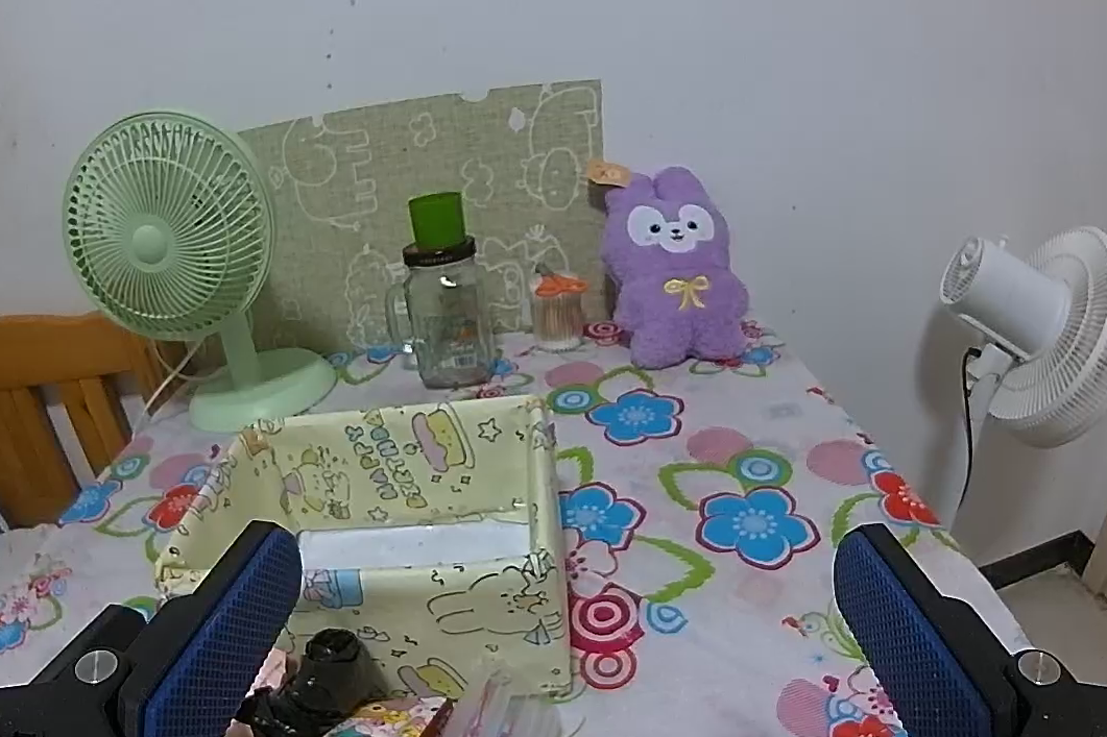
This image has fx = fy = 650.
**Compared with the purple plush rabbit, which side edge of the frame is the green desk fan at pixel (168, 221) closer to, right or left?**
Left

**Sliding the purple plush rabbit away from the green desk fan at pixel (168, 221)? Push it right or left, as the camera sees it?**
Right

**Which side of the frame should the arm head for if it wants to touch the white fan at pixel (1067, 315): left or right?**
Right

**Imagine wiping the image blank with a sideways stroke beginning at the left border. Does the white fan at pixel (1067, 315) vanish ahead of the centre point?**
No

